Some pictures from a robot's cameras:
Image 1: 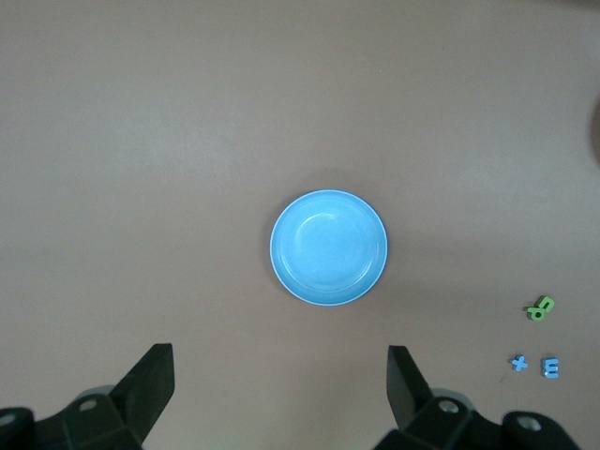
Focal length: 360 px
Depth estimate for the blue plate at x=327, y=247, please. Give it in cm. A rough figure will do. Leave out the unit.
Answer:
64
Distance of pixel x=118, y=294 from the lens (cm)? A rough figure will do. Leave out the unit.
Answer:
65
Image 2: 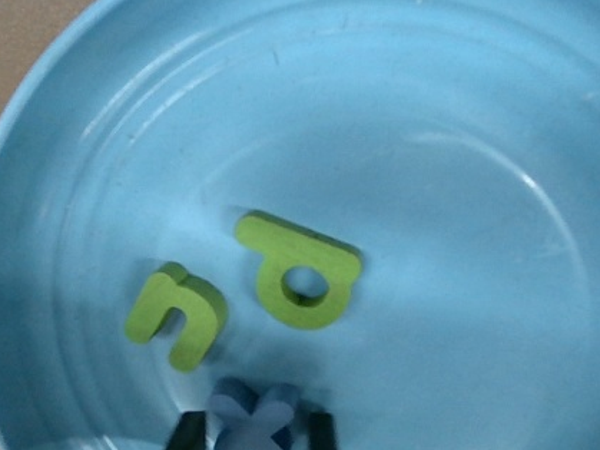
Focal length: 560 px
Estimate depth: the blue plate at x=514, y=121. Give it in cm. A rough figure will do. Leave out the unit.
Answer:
13
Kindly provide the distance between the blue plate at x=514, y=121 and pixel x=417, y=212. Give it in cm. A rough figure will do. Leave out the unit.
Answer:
3
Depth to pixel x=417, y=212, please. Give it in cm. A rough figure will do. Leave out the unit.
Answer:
14
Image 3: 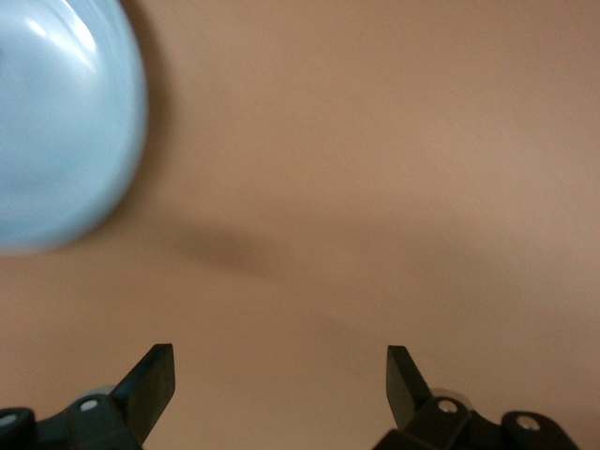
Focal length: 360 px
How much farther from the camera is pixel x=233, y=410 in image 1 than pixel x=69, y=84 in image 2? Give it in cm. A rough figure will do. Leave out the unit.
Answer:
56
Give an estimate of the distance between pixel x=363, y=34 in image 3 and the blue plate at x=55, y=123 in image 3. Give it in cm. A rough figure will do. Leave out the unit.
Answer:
20
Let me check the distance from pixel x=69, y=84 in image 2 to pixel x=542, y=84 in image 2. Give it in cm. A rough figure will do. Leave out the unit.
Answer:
10
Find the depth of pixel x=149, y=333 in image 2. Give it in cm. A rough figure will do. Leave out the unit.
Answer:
15
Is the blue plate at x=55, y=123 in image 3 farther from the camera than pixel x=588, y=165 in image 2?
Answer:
Yes.
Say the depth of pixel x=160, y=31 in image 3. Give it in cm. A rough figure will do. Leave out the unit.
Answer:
22
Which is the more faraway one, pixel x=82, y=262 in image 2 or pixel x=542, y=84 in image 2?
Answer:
pixel x=82, y=262 in image 2
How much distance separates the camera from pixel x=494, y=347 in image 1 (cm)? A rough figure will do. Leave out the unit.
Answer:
67
